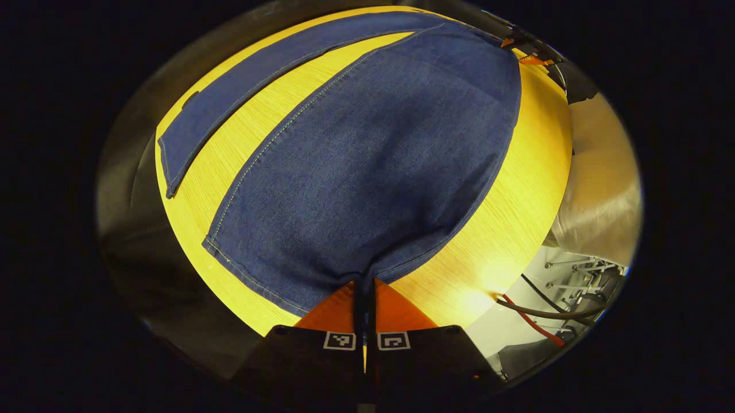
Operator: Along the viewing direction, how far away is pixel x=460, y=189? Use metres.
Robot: Approximately 0.134 m.
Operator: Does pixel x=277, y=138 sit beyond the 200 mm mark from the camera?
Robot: No
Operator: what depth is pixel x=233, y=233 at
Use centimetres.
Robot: Somewhere near 13.2 cm.
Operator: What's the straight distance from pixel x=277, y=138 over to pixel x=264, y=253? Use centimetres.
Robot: Roughly 11.4 cm in a straight line.
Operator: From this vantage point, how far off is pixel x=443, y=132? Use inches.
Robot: Estimated at 5.4 in.
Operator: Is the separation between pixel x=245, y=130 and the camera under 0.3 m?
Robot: Yes
